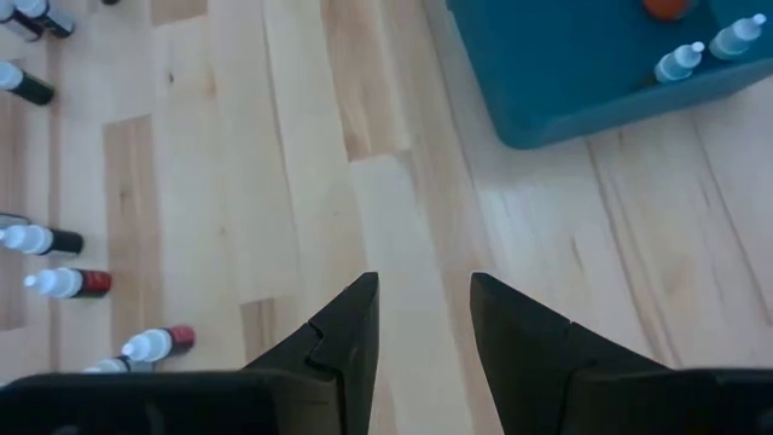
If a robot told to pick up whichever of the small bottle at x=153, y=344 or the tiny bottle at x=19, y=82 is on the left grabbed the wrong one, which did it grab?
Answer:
the small bottle
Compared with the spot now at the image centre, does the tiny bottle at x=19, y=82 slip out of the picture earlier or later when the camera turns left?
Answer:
later
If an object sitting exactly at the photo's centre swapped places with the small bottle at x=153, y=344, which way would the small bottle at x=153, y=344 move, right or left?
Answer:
right
